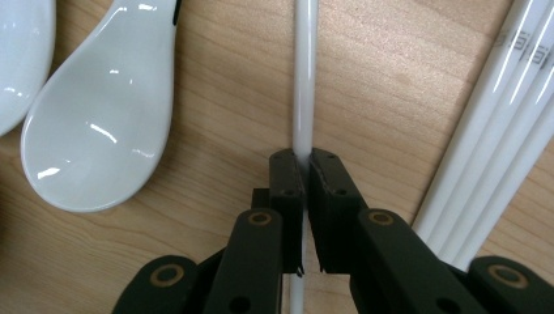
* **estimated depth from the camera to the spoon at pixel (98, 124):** 9.1cm
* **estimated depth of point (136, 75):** 8.9cm
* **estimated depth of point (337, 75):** 9.8cm
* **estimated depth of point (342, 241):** 7.5cm
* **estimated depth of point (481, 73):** 9.4cm
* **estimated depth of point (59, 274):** 12.7cm
